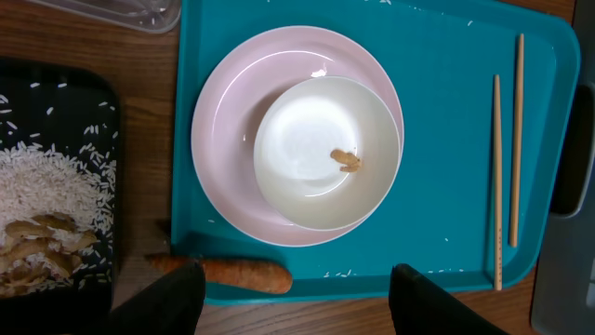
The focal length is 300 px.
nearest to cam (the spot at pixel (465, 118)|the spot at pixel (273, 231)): the spot at pixel (273, 231)
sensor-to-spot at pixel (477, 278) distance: 35 centimetres
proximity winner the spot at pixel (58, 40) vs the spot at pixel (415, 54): the spot at pixel (58, 40)
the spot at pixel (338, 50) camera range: 25 centimetres
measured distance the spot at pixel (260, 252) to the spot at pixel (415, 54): 24 centimetres
